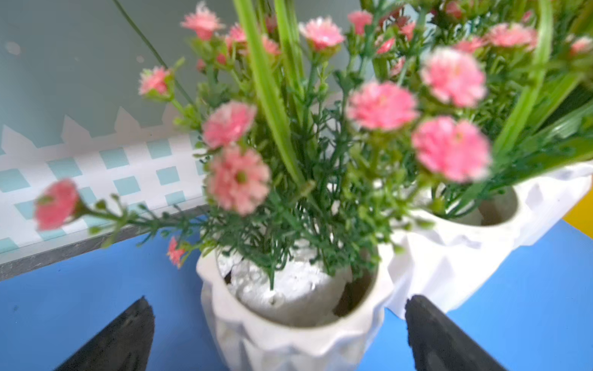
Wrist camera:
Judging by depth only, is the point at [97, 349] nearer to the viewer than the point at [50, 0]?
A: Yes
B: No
A
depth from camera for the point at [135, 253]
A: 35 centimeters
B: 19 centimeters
B
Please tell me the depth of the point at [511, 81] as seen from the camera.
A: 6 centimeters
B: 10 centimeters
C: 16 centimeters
B
